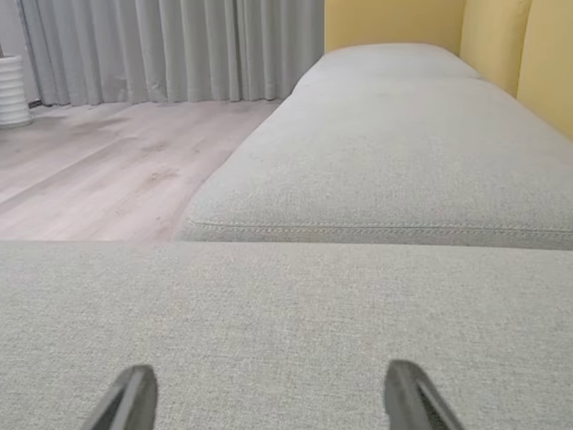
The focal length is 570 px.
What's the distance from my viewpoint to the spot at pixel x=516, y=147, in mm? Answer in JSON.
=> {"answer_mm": 812}
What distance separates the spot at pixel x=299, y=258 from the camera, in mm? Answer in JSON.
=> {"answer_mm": 432}
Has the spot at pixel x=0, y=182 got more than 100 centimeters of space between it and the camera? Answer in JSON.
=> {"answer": true}
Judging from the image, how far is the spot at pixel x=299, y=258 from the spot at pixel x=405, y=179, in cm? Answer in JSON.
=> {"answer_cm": 30.2}
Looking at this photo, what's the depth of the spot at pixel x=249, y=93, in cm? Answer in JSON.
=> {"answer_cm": 393.6}
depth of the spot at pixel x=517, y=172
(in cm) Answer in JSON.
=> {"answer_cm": 70.4}
